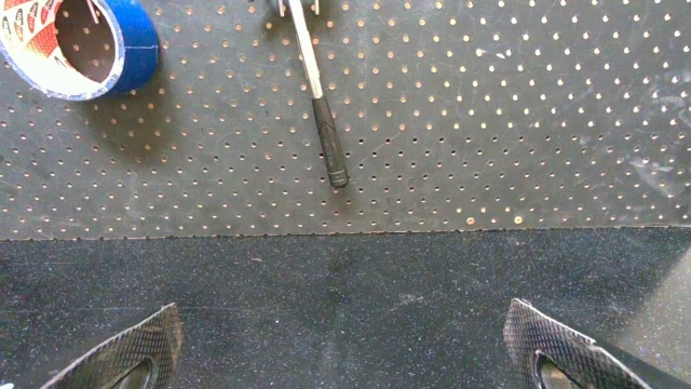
Between point (675,133) and point (533,371), which is at greater depth?
=> point (675,133)
Between point (18,145) and point (338,360), which is at greater depth?
=> point (18,145)
Say the depth of point (646,173). Answer in meters. Number only.
=> 0.358
How far away does point (77,277) sit from the point where this was shot? Answer in meters. Number only.
=> 0.335
